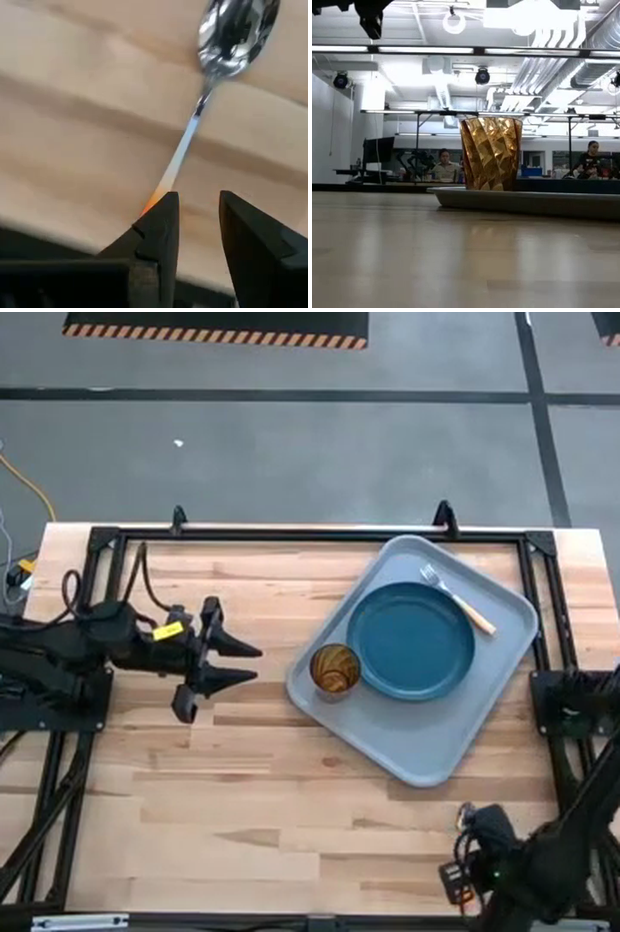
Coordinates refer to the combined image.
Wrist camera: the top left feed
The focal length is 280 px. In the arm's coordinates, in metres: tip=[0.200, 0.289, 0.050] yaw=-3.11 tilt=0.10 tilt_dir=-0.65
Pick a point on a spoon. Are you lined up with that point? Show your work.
Spoon: at (226, 47)
Going straight down, the gripper lands at: (200, 154)
Gap right in the image: about 0.012 m
Gap up in the image: about 0.062 m
Image right, in the arm's axes = (cos(yaw), sin(yaw)) = (cos(-3.11), sin(-3.11)) = (-1.000, -0.032)
Image up, in the arm's axes = (-sin(yaw), cos(yaw)) = (0.032, -1.000)
Move = gap right * image right + gap up * image up = 0.012 * (-1.000, -0.032) + 0.062 * (0.032, -1.000) = (-0.010, -0.062) m
New position = tip + move = (0.200, 0.289) + (-0.010, -0.062) = (0.190, 0.227) m
Length of the move = sqrt((-0.010)^2 + (-0.062)^2) = 0.063 m
Lined up (within 0.02 m)? 0.063 >= 0.02, so no
